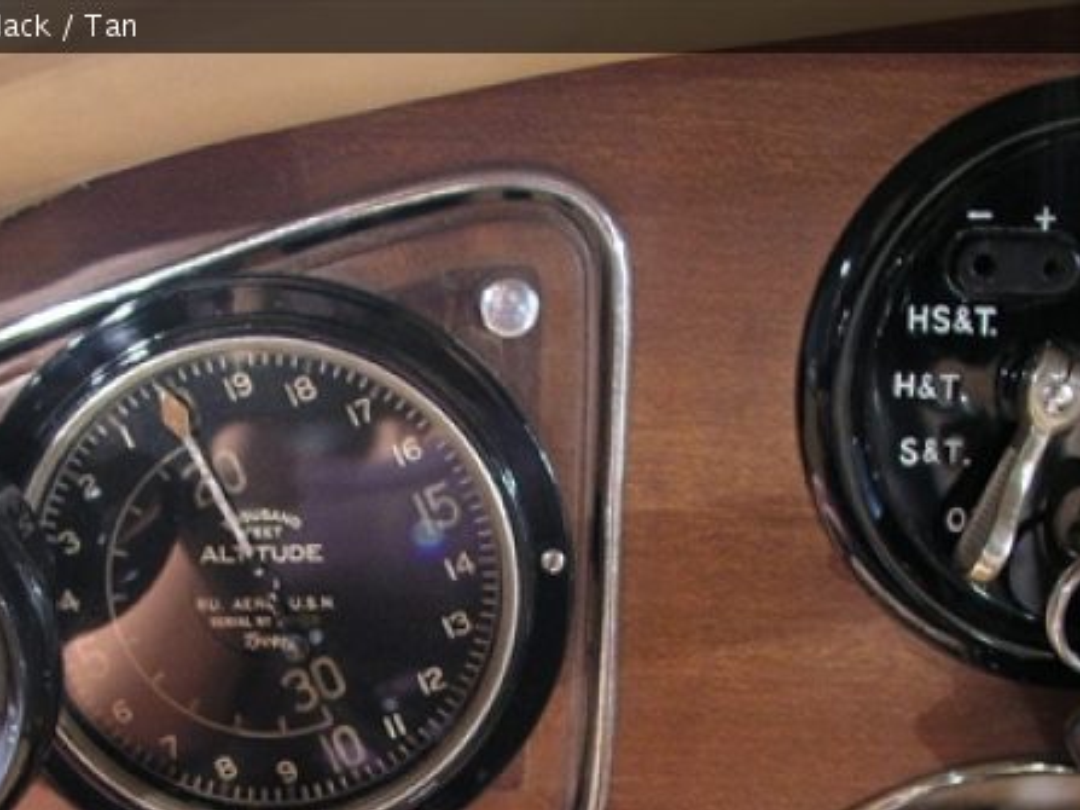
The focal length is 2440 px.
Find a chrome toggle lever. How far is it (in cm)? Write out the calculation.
Location: (1025, 458)
Edges: (970, 579), (1071, 356)
Size in pixels = √((1071 - 970)² + (579 - 356)²) = 245 px
Physical size ≈ 3.9 cm
Depth = focal length × physical size / size in pixels = 2440 × 3.9 / 245 = 38.8 cm
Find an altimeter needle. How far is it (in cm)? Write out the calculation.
Location: (201, 463)
Edges: (160, 388), (250, 557)
Size in pixels = √((250 - 160)² + (557 - 388)²) = 191 px
Physical size ≈ 3.1 cm
Depth = focal length × physical size / size in pixels = 2440 × 3.1 / 191 = 39.6 cm
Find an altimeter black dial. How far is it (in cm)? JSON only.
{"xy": [288, 567], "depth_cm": 40.4}
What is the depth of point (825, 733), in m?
0.41
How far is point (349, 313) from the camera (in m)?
0.39
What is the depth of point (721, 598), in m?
0.41
